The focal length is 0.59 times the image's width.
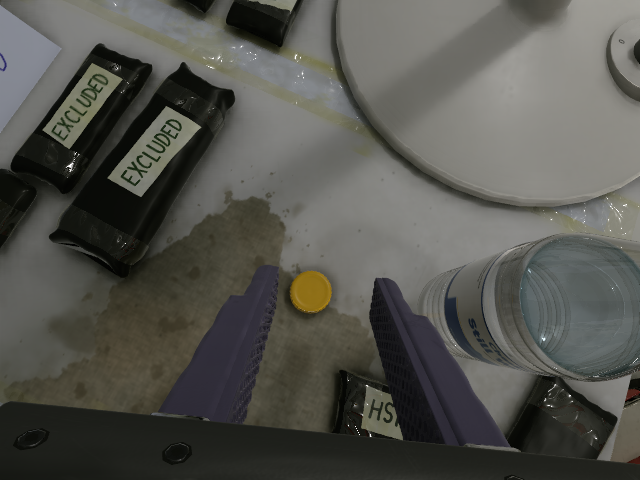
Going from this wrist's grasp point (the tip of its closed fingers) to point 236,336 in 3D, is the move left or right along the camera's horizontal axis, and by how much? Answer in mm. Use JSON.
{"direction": "left", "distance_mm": 30}

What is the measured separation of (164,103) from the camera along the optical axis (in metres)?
0.29

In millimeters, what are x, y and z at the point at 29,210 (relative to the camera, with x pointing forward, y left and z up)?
(295, 222, 23)

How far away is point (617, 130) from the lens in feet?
1.03

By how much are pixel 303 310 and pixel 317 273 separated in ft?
0.09

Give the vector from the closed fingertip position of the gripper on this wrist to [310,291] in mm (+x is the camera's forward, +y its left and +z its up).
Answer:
(75, 10, -9)

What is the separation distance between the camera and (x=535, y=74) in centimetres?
30.9

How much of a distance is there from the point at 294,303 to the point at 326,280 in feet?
0.09

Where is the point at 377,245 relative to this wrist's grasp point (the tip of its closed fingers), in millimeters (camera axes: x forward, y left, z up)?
(99, -43, 24)

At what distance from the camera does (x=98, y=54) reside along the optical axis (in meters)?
0.31

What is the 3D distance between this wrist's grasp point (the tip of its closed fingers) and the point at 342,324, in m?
0.09

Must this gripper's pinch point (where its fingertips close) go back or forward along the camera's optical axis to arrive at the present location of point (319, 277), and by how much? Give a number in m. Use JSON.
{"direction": "forward", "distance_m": 0.078}

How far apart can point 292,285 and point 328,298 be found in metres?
0.03

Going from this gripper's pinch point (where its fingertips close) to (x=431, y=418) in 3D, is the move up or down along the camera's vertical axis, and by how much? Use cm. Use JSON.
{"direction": "down", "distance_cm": 1.8}

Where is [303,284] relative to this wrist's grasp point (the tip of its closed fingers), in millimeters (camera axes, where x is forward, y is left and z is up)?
(76, 15, -4)

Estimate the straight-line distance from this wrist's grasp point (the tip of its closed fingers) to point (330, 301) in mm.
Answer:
89

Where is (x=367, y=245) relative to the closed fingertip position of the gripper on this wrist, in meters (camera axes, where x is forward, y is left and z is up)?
(0.098, -0.035, 0.024)

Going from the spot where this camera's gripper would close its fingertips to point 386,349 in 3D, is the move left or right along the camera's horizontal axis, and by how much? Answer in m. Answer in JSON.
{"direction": "right", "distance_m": 0.025}

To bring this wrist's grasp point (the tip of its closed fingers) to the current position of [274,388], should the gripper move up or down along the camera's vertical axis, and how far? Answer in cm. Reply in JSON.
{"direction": "down", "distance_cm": 7.9}

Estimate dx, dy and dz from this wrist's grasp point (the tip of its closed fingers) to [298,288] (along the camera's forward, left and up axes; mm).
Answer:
(75, 18, -7)
